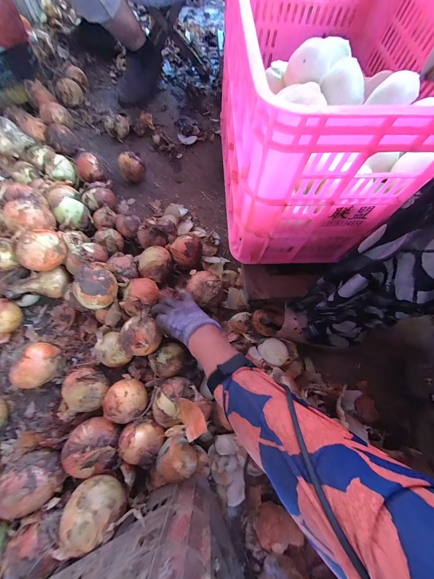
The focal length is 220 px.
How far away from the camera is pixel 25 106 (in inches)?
28.75

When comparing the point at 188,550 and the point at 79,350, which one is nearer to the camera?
the point at 188,550

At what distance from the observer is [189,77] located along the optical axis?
2.915 feet

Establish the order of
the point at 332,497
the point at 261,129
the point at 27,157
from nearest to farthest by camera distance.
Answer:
the point at 332,497, the point at 261,129, the point at 27,157

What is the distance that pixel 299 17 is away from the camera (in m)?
0.478

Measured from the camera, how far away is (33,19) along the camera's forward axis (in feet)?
3.271

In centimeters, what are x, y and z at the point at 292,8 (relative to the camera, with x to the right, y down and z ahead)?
(16.1, -60.1, 46.5)

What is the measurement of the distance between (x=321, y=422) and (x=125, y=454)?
352 millimetres

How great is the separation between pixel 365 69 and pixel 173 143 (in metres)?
0.549

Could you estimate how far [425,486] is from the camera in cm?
13.2

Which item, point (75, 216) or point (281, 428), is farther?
point (75, 216)

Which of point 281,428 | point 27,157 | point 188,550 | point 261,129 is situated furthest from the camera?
point 27,157

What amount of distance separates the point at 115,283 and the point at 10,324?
0.868 feet

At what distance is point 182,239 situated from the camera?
0.518 metres

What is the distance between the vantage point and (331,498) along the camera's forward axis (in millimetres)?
148

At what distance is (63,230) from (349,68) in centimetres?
65.7

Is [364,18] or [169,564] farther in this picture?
[364,18]

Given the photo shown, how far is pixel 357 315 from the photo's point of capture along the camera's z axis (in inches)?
15.87

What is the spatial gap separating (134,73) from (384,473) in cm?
122.1

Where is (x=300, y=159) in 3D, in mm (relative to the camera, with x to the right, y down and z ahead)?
(90, -141, 235)

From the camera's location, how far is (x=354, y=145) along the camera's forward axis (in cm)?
22.6

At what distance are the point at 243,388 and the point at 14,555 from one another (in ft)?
1.427

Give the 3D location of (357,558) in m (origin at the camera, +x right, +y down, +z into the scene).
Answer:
(0.083, 0.157, 0.127)
